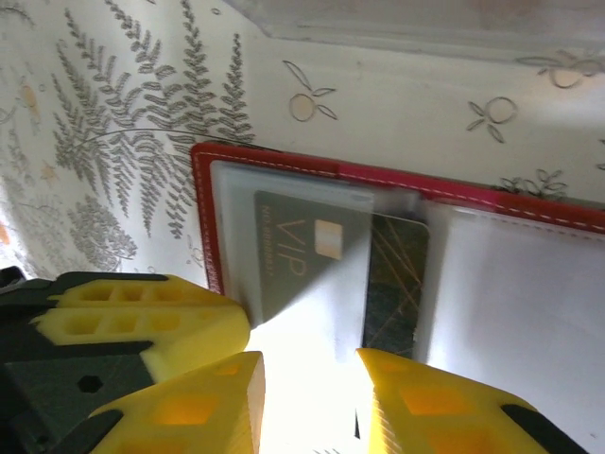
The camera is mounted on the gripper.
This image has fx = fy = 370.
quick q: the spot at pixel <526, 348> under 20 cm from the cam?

yes

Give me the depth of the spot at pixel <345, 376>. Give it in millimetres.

128 mm

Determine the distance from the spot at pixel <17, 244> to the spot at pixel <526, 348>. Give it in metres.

0.376 m

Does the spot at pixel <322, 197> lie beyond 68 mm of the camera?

yes

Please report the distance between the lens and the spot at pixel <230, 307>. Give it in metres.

0.133 m

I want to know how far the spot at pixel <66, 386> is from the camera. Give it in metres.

0.100 m

